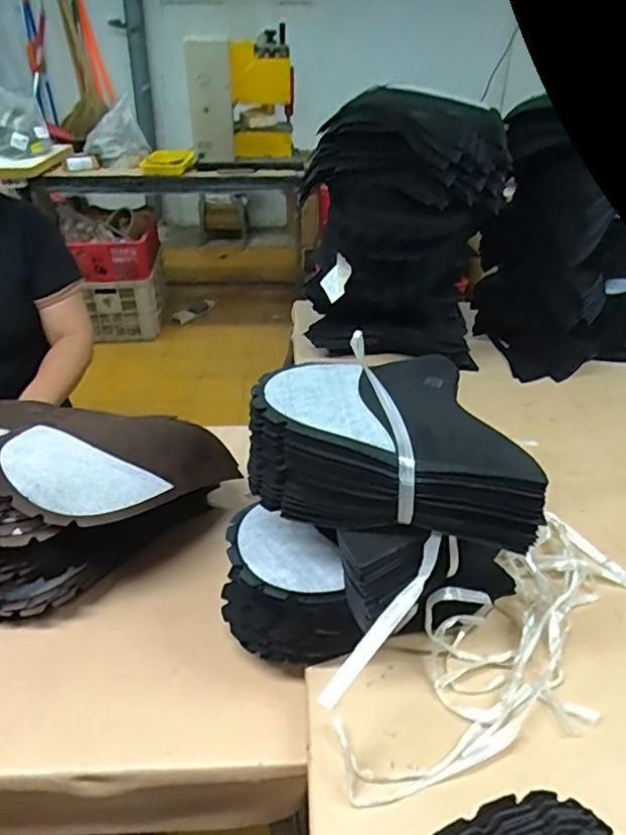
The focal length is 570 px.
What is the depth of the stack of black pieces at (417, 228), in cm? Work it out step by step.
Opposite edges: (404, 88), (404, 355)
True size ≈ 42.6 cm
Size in pixels = 355 − 88 = 267 px
Distance from the camera = focal length × true size ÷ size in pixels = 570 × 42.6 ÷ 267 = 90.9 cm
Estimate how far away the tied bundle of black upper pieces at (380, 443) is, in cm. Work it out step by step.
Opposite edges: (250, 437), (547, 476)
True size ≈ 28.3 cm
Size in pixels = √((547 − 250)² + (476 − 437)²) = 300 px
Distance from the camera = focal length × true size ÷ size in pixels = 570 × 28.3 ÷ 300 = 53.8 cm
